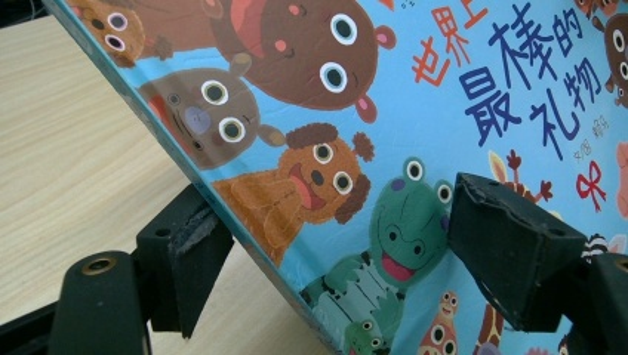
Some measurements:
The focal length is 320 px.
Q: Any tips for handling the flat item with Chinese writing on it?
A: Grip gently, don't dent the cover or edges.
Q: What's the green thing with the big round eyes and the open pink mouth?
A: It's a cartoon crocodile or similar green animal printed on the cover.
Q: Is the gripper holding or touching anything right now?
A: Its jaws are on either side of the blue picture book, and it looks to be gripping it near a corner.
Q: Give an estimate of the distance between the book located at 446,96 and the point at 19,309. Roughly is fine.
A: 228mm.
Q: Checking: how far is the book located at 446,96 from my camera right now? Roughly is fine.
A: 102mm.
